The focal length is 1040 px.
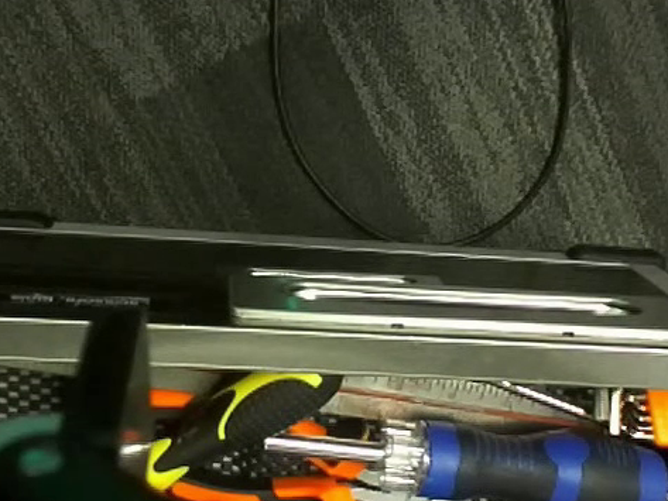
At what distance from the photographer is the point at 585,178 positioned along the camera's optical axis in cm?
156.9

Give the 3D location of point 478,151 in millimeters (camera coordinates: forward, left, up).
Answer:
(1550, -211, 145)

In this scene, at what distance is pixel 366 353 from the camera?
0.452 meters

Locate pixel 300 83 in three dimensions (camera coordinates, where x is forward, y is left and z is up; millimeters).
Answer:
(1517, 50, 240)

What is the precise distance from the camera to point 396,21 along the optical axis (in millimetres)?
1508

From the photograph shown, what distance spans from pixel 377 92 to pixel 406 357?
3.632 feet

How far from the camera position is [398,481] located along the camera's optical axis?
0.519 m

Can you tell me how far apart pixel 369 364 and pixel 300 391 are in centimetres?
4.1

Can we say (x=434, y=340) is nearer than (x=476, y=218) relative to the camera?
Yes

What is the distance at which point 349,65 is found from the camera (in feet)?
4.973

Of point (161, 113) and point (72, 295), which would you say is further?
point (161, 113)

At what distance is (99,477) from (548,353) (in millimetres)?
374

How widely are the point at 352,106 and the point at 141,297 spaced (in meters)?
1.097

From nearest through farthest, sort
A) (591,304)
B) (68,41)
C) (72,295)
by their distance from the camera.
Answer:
(72,295) < (591,304) < (68,41)

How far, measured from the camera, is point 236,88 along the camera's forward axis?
1.512 metres

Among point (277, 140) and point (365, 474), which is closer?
point (365, 474)

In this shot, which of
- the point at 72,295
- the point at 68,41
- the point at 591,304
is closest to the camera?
the point at 72,295

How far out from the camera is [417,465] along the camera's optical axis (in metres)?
0.515

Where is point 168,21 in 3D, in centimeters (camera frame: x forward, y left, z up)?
(148.8, 23.6, 32.4)

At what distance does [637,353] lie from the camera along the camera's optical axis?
1.538 feet

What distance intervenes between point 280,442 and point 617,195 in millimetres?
1182

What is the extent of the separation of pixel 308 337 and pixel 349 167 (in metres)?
1.111

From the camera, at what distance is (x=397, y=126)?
1537 mm
